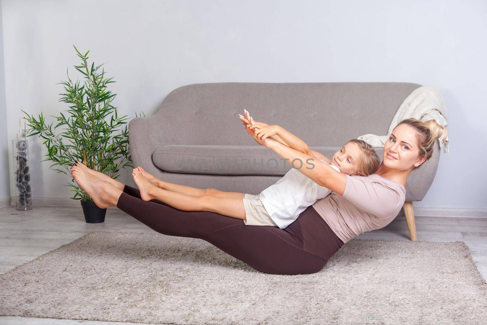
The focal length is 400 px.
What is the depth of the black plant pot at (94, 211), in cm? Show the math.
Endpoints: (82, 210), (106, 210)
Actual size ≈ 15.8 cm
Size in pixels = 106 − 82 = 24 px
Depth = focal length × actual size ÷ size in pixels = 400 × 15.8 ÷ 24 = 263.3 cm
